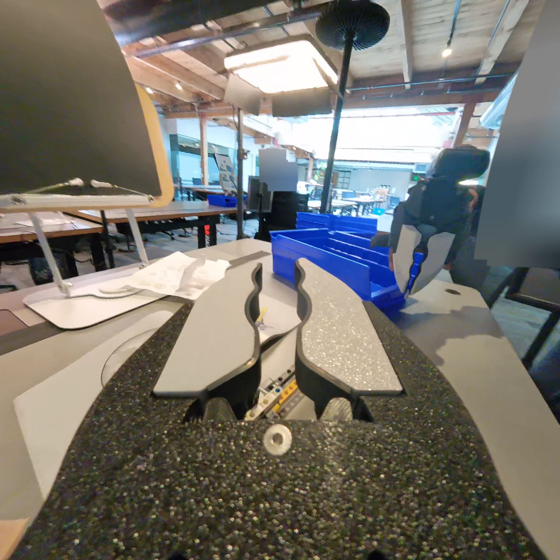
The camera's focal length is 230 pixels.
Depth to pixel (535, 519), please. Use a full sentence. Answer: Looking through the camera, pixel (535, 519) is about 0.17 m away.
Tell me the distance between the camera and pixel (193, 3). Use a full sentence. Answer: The image puts pixel (193, 3) at a depth of 2.27 m.
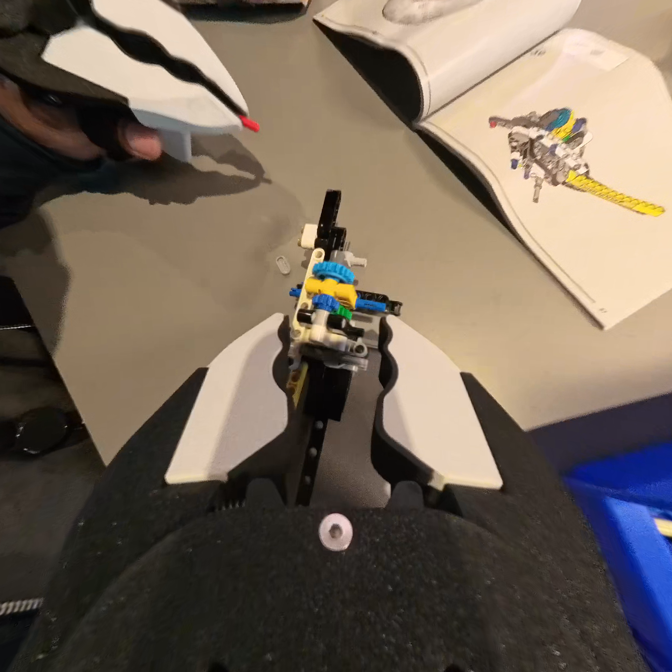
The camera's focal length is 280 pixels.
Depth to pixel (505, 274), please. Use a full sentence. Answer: Looking through the camera, pixel (505, 274) is about 0.19 m away.
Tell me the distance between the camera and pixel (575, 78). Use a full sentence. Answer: The image puts pixel (575, 78) at a depth of 0.19 m.
